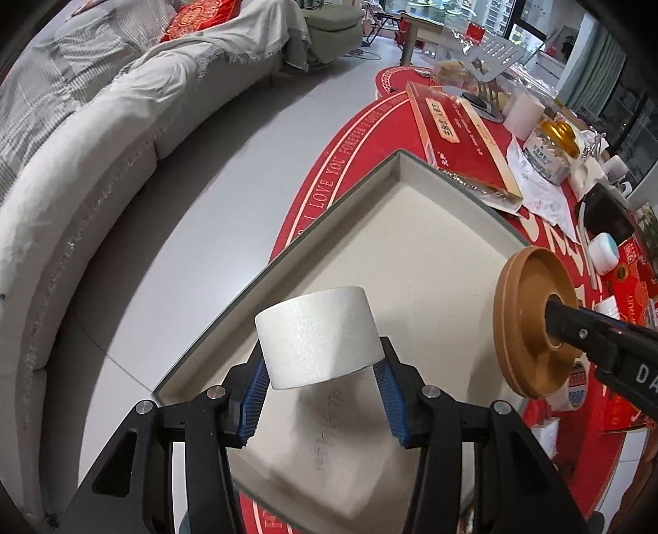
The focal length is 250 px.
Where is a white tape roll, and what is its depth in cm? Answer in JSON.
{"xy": [320, 336], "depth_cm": 8.7}
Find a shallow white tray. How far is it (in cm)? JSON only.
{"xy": [323, 460], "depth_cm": 13.7}
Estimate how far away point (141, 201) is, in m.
0.737
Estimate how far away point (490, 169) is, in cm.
23.5
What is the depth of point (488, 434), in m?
0.056
